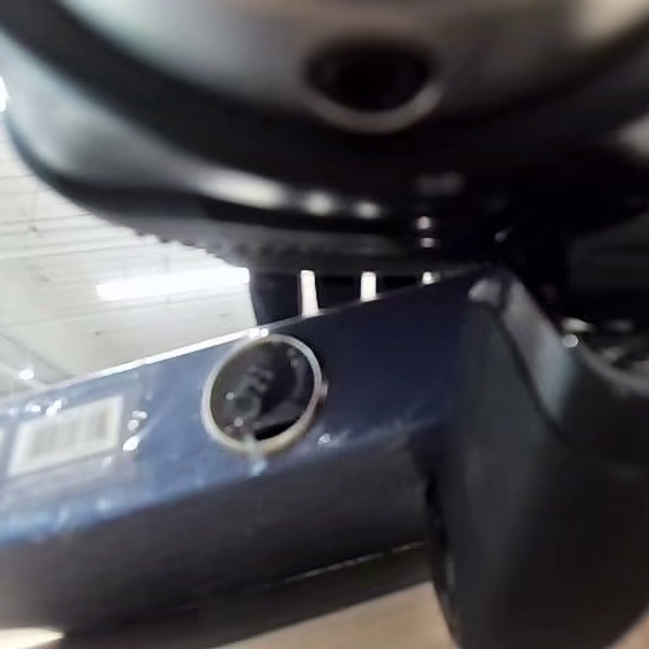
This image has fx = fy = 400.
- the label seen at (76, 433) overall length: 2.0 cm
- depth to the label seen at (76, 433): 7.5 cm
